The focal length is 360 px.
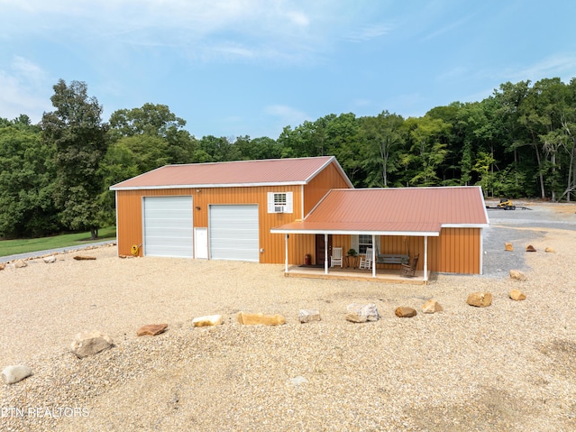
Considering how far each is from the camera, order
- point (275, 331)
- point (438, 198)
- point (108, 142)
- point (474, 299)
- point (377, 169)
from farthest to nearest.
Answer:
point (377, 169) → point (108, 142) → point (438, 198) → point (474, 299) → point (275, 331)

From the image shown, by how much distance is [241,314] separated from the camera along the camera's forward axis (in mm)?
8101

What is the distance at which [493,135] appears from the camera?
53.9m

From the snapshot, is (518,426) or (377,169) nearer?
(518,426)

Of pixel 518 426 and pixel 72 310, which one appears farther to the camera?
pixel 72 310

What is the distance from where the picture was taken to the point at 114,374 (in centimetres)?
601

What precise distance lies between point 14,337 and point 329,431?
7.13 meters

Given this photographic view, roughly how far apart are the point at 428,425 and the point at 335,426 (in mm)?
1188

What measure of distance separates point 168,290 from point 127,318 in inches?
113

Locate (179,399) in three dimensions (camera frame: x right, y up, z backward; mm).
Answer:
(-1600, -2708, -5385)

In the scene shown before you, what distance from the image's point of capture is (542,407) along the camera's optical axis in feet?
16.5

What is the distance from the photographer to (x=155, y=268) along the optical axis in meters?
16.0

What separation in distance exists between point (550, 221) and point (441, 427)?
109 ft

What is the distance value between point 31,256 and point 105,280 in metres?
9.55

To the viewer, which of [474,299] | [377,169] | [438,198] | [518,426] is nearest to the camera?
[518,426]

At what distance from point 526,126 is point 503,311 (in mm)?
49919

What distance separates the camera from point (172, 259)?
1838 centimetres

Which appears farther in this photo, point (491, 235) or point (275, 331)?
point (491, 235)

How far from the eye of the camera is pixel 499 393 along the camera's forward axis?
211 inches

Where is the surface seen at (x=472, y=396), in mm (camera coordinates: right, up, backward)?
(2678, -2611, -5277)

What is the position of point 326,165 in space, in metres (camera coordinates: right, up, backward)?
(1.98, 2.57, -18.55)

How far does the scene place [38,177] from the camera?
133 feet

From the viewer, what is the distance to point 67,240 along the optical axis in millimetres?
31822
